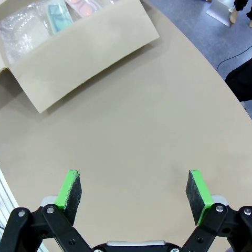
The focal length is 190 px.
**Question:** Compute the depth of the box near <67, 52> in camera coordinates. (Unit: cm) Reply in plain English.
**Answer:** Measured from the camera, the box near <67, 52> is 34.6 centimeters away.

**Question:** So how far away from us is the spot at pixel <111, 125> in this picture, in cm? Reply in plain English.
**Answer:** From where the picture was taken, the spot at pixel <111, 125> is about 41.1 centimeters away.

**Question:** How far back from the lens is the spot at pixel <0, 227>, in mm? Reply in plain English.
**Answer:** Measured from the camera, the spot at pixel <0, 227> is 476 millimeters away.

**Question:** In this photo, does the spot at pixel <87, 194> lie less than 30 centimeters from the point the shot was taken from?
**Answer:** no

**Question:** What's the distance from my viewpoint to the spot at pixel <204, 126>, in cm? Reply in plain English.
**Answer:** Along the camera's viewing axis, the spot at pixel <204, 126> is 41.4 centimeters out.

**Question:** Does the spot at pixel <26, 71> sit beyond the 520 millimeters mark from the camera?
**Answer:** no

